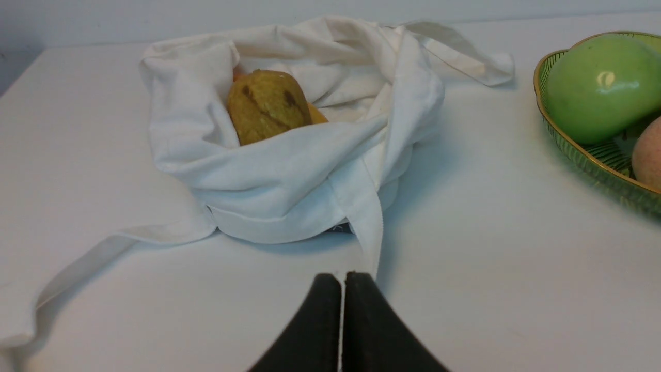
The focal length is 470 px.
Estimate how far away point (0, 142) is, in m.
0.402
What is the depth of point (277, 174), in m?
0.255
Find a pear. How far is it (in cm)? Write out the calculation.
Location: (267, 105)
Edge pixels: (229, 115), (302, 91)
Size in the image = √((302 − 229)² + (115 − 91)²) = 77 px
Physical size ≈ 4.8 cm
Distance from the camera = focal length × physical size / size in the image = 470 × 4.8 / 77 = 29.3 cm
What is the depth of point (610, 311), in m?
0.261
